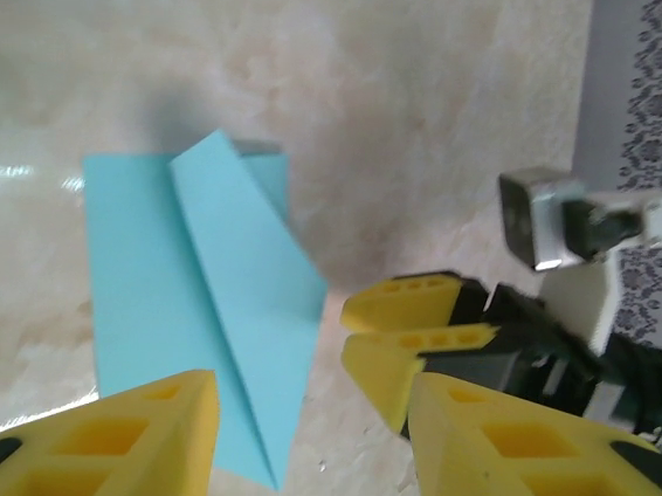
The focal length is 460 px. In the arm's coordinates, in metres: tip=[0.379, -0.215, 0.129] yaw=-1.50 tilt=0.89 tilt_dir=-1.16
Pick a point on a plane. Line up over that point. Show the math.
Plane: pixel (207, 291)
Going straight down, the gripper lands at: (82, 280)
Error right in the picture ≈ 0.053 m
Error up in the picture ≈ -0.018 m
Picture right, in the arm's axes = (cos(yaw), sin(yaw)) = (cos(-1.50), sin(-1.50)) = (0.071, -0.997)
Picture up, in the arm's axes = (-sin(yaw), cos(yaw)) = (0.997, 0.071)
Move = error right × picture right + error up × picture up = 0.053 × (0.071, -0.997) + (-0.018) × (0.997, 0.071) = (-0.014, -0.054) m
Target = tip + move = (0.379, -0.215) + (-0.014, -0.054) = (0.365, -0.269) m
Distance to move = √((-0.014)² + (-0.054)²) = 0.056 m
Lined up to begin with (within 0.02 m)? 0.056 ≥ 0.02, so no
